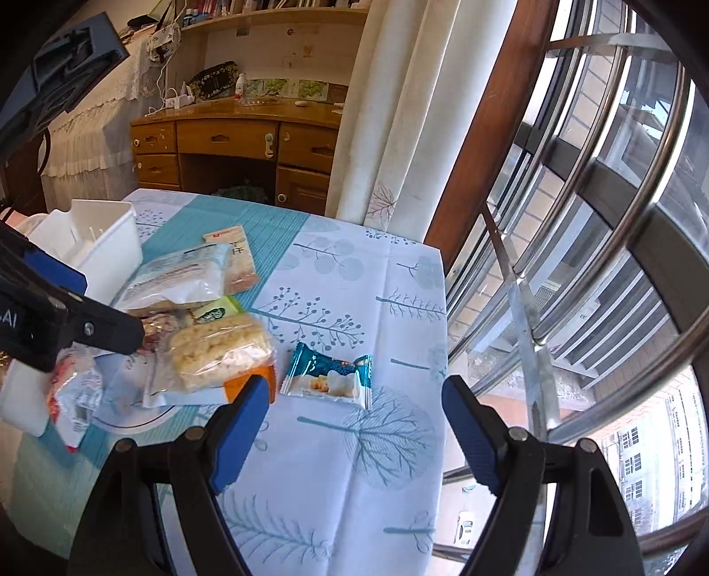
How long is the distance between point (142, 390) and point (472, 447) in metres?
0.273

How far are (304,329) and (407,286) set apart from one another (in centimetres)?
14.9

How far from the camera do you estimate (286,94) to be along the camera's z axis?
102.5cm

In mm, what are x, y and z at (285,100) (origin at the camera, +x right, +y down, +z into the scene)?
(-302, -879, 892)

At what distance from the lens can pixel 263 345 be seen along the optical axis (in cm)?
20.9

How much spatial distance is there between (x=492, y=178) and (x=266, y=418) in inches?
21.32

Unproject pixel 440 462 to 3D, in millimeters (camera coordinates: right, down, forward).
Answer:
(78, 144, 209)

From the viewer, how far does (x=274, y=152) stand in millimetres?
779

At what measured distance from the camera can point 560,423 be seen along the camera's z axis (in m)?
0.171

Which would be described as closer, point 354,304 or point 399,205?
point 354,304

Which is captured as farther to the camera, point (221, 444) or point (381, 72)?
point (381, 72)

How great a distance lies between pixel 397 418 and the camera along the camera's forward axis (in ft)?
0.765

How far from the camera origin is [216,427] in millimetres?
74

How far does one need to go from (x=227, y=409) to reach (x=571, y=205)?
363 millimetres

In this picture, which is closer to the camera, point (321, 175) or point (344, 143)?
point (344, 143)

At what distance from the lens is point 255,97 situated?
2.930 ft

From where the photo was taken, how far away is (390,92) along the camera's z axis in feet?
0.834

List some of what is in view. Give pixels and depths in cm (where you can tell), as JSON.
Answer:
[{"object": "white bin", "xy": [107, 247]}, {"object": "red-and-white packet", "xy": [75, 398]}, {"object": "teal wrapped candy", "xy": [328, 376], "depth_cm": 22.5}, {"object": "curtain", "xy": [389, 111], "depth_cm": 27.5}, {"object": "large white pouch", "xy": [177, 279], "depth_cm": 21.6}, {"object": "beige packet", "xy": [234, 257], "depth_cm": 30.9}]
